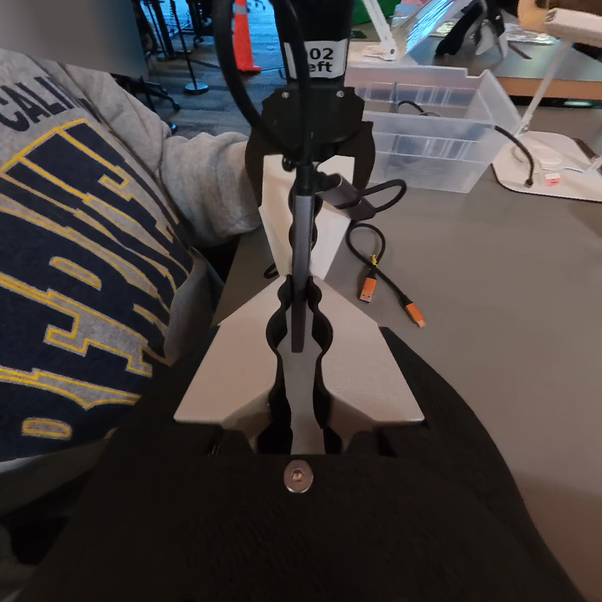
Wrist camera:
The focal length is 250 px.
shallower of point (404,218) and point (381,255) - Point (381,255)
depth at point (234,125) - 83.5in
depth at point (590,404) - 8.8in
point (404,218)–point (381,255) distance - 3.8in
